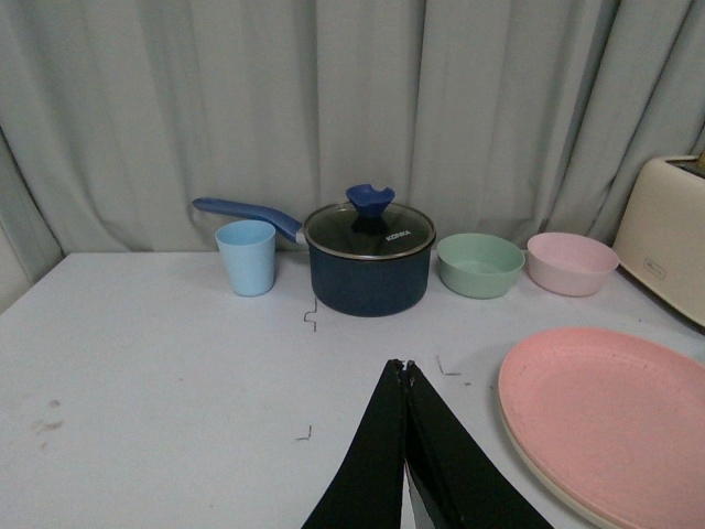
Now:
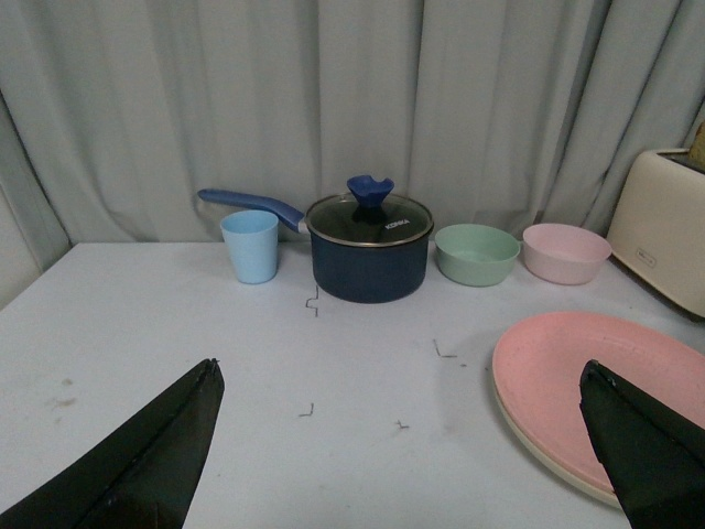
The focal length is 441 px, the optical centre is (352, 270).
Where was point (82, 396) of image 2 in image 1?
[69, 418]
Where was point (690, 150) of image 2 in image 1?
[699, 157]
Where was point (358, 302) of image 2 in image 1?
[358, 316]
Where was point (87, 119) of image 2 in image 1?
[78, 127]
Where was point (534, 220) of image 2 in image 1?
[539, 229]
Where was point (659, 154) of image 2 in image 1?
[667, 162]
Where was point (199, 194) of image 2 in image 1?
[194, 203]
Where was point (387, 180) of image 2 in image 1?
[387, 189]
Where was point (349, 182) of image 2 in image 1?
[348, 191]
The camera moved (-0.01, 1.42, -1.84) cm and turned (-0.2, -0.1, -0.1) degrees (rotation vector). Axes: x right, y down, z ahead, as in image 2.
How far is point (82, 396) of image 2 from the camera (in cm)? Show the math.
Same point in image 1: (69, 418)
Lens distortion: small
With the camera's turn undone = (69, 418) rotated by (0.2, 0.1, 0.1) degrees = (70, 416)
Shift in y = 416 − 396 = 20 px
Pixels from centre = 416 − 270 = 146 px
Depth = (focal length × move down − pixels from centre × move ahead) / shift = (441 × 1.42 − 146 × (-1.84)) / 20 = (626.22 − (-268.64)) / 20 = 894.86 / 20 = 44.7 cm
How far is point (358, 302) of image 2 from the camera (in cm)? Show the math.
Same point in image 1: (358, 316)
Lens distortion: small
With the camera's turn undone = (358, 316) rotated by (0.2, 0.1, 0.1) degrees = (359, 314)
Shift in y = 314 − 302 = 12 px
Pixels from centre = 314 − 270 = 44 px
Depth = (focal length × move down − pixels from centre × move ahead) / shift = (441 × 1.42 − 44 × (-1.84)) / 12 = (626.22 − (-80.96)) / 12 = 707.18 / 12 = 58.9 cm
